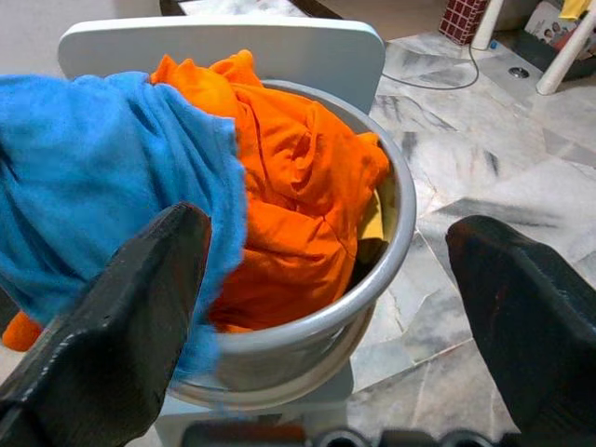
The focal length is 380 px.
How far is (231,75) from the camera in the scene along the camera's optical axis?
341mm

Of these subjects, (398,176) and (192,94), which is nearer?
(192,94)

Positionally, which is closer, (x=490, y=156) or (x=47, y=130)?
(x=47, y=130)

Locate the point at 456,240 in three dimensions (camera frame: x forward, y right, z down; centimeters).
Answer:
(9.8, 4.1, 0.5)

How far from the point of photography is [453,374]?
2.675 ft

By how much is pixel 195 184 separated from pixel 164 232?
6.59 inches

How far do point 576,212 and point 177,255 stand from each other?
1.34 m

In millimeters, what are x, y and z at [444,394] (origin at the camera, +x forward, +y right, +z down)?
(789, 309, 363)

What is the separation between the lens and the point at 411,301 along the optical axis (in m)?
0.91

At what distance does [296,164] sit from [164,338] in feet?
0.76

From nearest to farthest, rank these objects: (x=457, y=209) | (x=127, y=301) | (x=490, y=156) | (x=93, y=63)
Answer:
(x=127, y=301)
(x=93, y=63)
(x=457, y=209)
(x=490, y=156)

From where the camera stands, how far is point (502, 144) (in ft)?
4.23

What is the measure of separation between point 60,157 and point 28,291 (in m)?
0.08

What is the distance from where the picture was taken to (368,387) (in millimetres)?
791

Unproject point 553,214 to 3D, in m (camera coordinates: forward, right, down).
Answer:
(1.102, 0.755, -0.025)

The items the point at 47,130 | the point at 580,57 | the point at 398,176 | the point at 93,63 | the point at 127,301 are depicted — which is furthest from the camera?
the point at 580,57

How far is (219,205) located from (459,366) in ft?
2.59

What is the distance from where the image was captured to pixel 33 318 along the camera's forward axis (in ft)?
0.73

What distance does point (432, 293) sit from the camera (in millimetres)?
929

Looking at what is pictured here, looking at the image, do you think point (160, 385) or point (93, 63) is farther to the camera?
point (93, 63)

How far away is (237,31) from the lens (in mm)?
423

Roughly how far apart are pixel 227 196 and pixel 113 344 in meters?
0.18

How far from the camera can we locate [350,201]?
1.020ft
